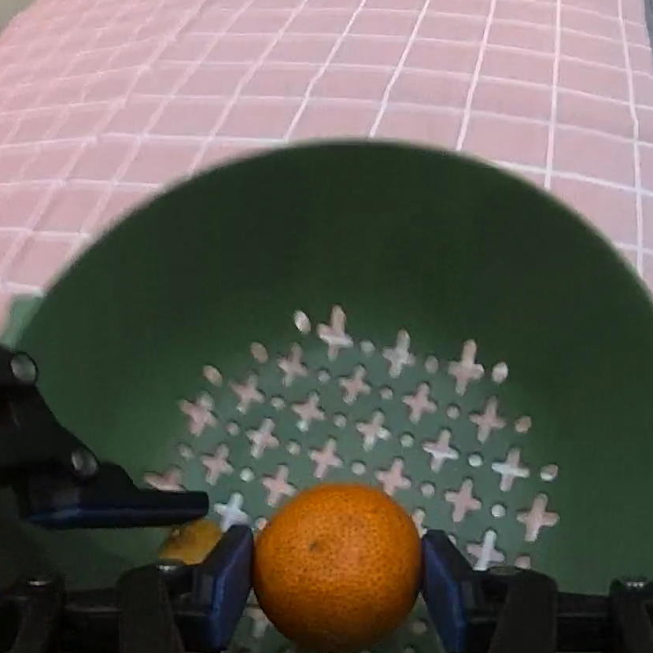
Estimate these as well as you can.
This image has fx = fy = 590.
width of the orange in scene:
3.6 centimetres
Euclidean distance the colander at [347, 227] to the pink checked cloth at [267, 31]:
25.9 centimetres
